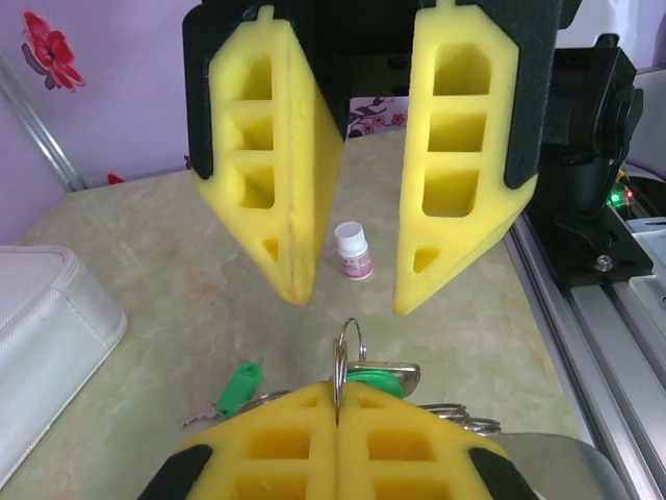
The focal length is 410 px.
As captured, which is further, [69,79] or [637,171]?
[69,79]

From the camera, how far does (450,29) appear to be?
0.254 ft

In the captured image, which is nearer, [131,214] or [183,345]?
[183,345]

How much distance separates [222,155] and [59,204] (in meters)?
0.782

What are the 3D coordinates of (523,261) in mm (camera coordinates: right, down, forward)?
(172, 11, 368)

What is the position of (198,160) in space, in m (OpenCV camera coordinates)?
(-0.031, -0.021, 0.095)

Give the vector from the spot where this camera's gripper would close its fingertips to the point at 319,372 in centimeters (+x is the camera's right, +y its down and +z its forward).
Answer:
(-1.1, 6.5, 22.2)

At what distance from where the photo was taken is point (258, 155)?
0.298 feet

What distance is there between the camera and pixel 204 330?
1.260ft

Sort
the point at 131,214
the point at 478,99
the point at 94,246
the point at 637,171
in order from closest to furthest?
the point at 478,99
the point at 637,171
the point at 94,246
the point at 131,214

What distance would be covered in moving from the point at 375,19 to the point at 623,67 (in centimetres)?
27.2

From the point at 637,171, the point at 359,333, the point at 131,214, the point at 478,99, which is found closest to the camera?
the point at 478,99

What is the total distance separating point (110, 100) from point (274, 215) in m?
0.748

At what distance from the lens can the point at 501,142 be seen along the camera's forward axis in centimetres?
7.8

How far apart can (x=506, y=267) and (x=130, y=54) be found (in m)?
0.644

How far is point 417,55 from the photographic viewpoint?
79mm

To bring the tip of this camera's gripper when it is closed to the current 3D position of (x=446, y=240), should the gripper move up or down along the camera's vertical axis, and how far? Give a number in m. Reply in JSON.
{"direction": "up", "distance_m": 0.032}

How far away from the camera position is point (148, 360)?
369 mm

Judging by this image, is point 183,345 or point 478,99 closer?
point 478,99

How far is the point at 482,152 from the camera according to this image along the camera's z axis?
79 millimetres

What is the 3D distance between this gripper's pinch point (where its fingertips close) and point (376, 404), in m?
0.017

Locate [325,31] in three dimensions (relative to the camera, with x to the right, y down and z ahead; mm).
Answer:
(-2, -61, 114)

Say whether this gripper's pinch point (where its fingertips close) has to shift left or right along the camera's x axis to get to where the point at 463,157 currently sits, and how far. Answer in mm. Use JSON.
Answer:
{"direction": "right", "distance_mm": 25}

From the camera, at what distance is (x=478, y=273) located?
14.13 inches

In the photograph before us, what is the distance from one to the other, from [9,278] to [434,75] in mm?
419

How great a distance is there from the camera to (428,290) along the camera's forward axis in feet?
0.286

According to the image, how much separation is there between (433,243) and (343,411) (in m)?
0.038
